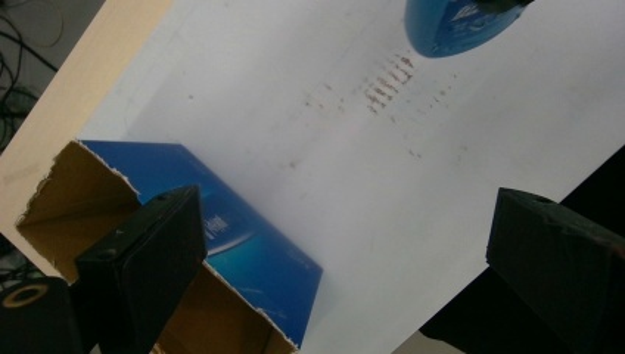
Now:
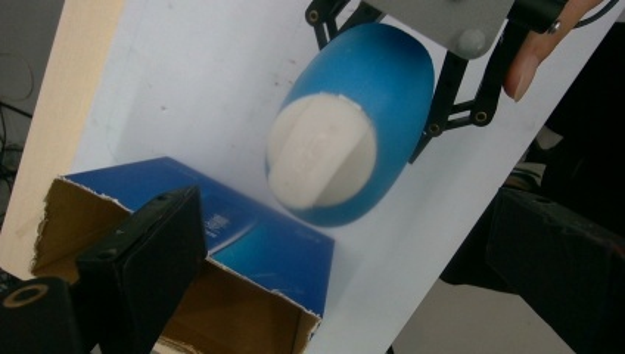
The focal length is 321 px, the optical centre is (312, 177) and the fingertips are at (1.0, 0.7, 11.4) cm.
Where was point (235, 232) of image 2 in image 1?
[232, 238]
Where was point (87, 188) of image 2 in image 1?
[101, 158]
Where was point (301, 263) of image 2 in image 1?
[288, 286]
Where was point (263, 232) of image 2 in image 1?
[257, 245]
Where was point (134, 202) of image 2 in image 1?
[142, 184]
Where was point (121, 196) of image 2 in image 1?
[130, 175]
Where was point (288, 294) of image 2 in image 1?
[271, 316]
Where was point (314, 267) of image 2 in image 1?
[299, 294]
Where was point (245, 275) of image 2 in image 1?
[234, 286]
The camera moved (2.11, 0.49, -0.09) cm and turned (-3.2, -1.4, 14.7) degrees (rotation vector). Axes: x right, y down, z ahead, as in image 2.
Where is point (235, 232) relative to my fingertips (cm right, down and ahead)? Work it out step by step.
Same point in image 1: (232, 238)
Lens distortion: small
Corrected for the turn = (232, 238) rotated by (3.2, 1.4, -14.7) degrees = (256, 236)
Disparity in x = 256 - 235 = 21 px
Pixels from centre = 256 - 312 = -56 px
Depth = (focal length * move right - pixels from centre * move ahead) / disparity = (321 * 2.11 - (-56) * (-0.09)) / 21 = (677.31 - 5.04) / 21 = 672.27 / 21 = 32.0 cm
Right of the camera = (x - centre x) * depth / focal length = (235 - 312) * 32.0 / 321 = -7.7 cm
Down from the camera = (y - centre y) * depth / focal length = (232 - 177) * 32.0 / 321 = 5.5 cm
Offset = (right, down, depth) - fingertips = (-7.7, 5.5, 32.0) - (1.0, 0.7, 11.4) = (-8.7, 4.8, 20.6) cm
Is that point where the fingertips would close? no
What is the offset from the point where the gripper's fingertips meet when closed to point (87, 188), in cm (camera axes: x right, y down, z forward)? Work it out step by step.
Same point in image 1: (101, 158)
Lens distortion: small
Corrected for the turn = (101, 158) rotated by (3.2, 1.4, -14.7) degrees = (112, 193)
Disparity in x = 112 - 87 = 25 px
Pixels from centre = 112 - 312 = -200 px
Depth = (focal length * move right - pixels from centre * move ahead) / disparity = (321 * 2.11 - (-200) * (-0.09)) / 25 = (677.31 - 18) / 25 = 659.31 / 25 = 26.4 cm
Right of the camera ≈ -18.7 cm
Down from the camera ≈ 0.9 cm
Offset = (right, down, depth) - fingertips = (-18.7, 0.9, 26.4) - (1.0, 0.7, 11.4) = (-19.7, 0.2, 15.0) cm
Is that point where the fingertips would close? no
